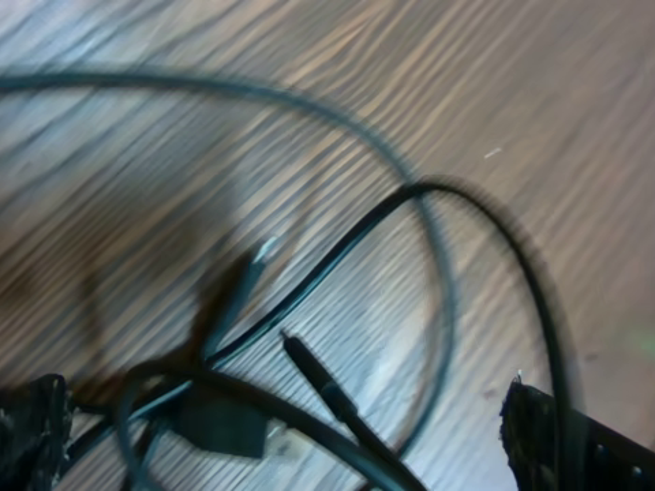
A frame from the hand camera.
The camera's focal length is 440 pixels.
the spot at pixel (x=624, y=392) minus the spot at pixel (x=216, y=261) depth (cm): 10.4
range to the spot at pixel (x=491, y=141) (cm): 17.9
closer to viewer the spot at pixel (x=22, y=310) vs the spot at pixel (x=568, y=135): spot at pixel (x=22, y=310)
